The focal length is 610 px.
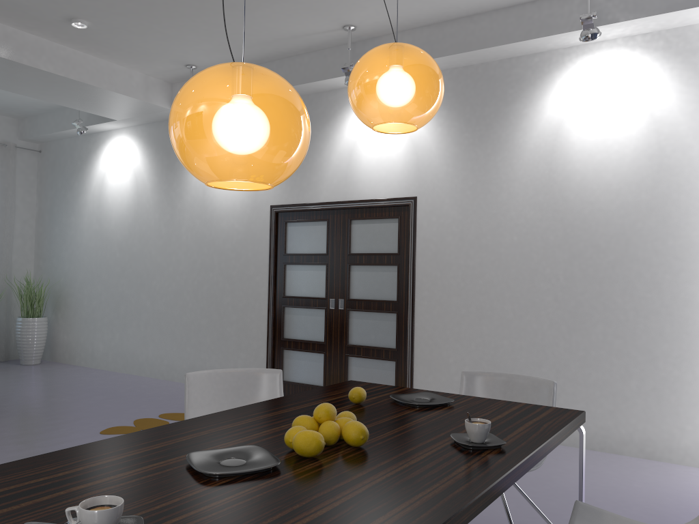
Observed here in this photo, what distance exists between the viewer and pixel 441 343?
5.41 meters

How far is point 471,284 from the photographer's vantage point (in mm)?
5277

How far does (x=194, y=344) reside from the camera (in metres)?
7.12

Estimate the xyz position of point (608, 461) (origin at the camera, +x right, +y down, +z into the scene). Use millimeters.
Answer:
(1887, 1454, 4410)

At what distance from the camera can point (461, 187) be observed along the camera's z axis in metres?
5.35

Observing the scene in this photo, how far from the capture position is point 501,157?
5.17 meters

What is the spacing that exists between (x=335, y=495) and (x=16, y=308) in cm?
881

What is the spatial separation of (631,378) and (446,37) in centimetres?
313

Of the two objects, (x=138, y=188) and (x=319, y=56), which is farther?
(x=138, y=188)

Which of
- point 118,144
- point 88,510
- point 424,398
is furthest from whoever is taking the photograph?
point 118,144

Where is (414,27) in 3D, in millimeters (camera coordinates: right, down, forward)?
(571, -2054, 5303)

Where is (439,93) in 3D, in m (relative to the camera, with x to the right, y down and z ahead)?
(0.32, -0.60, 2.17)

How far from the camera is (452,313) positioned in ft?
17.6

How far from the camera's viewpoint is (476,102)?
17.4 ft

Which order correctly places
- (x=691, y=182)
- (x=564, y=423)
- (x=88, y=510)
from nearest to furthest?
(x=88, y=510), (x=564, y=423), (x=691, y=182)

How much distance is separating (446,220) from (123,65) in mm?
3843

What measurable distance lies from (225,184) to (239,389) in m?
1.77

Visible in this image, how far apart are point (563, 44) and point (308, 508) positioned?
14.9 ft

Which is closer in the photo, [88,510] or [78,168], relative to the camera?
[88,510]

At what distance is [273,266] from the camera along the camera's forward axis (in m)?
6.49

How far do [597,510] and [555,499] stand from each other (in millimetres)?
1658

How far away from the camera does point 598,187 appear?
4729 mm

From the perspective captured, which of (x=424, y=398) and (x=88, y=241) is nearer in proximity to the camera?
(x=424, y=398)
